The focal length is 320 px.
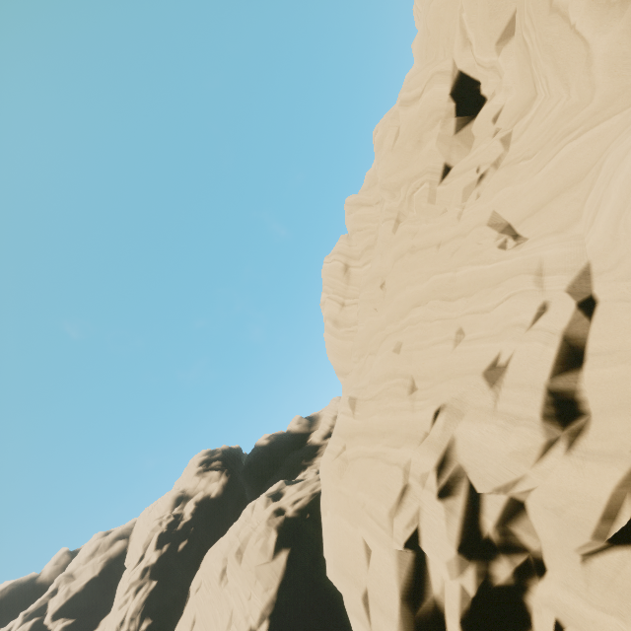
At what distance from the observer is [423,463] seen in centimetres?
930

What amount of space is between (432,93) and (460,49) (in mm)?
1909

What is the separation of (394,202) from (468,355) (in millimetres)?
11752

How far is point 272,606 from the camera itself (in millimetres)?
39500

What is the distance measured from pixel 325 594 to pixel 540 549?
47.0 m

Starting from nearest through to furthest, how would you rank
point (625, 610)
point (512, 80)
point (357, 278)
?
point (625, 610)
point (512, 80)
point (357, 278)

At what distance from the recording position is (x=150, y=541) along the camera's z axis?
201 ft

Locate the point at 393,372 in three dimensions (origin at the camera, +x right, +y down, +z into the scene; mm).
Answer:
(3193, 2309, 12852)

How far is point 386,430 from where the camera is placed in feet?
36.8

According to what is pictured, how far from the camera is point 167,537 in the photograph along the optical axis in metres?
61.1

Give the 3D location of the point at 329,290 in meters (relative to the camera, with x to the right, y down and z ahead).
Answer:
(1.18, -2.08, 26.11)

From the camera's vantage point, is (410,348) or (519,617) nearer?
(519,617)

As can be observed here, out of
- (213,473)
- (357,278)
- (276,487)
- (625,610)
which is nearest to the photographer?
(625,610)

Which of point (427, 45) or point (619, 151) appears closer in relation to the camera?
point (619, 151)

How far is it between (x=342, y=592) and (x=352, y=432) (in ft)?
18.4

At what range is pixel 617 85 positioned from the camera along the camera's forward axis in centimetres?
969

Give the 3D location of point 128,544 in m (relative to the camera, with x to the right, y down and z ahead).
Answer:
(-41.01, 50.31, 69.25)

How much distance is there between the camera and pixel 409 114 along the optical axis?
1739cm

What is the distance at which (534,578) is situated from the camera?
8.47 metres

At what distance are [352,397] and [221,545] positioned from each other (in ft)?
176

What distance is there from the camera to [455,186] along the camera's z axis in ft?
49.6

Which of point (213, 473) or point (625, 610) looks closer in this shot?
point (625, 610)

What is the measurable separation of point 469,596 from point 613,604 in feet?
10.8
